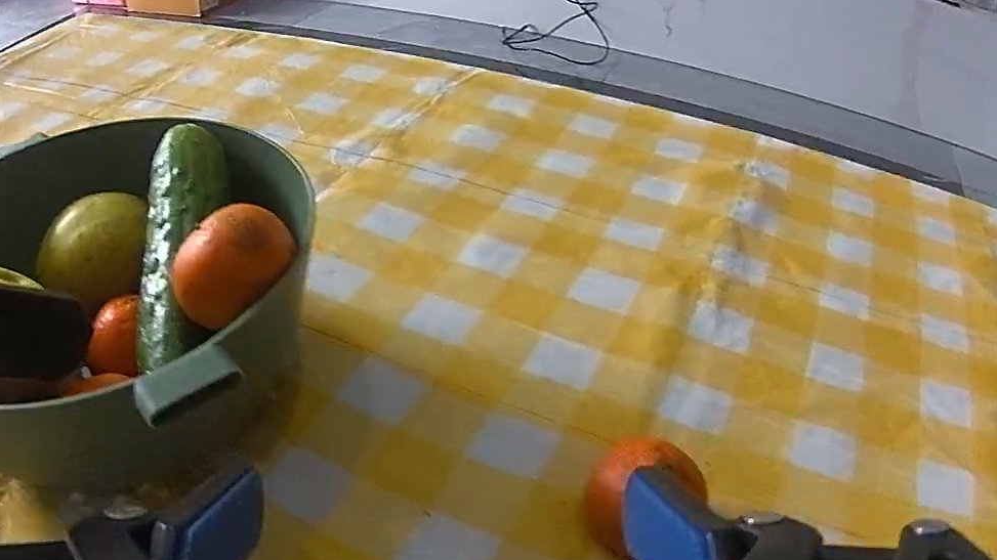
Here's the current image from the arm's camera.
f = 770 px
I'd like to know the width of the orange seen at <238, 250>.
4.7 cm
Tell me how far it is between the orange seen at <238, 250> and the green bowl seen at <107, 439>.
7.8 cm
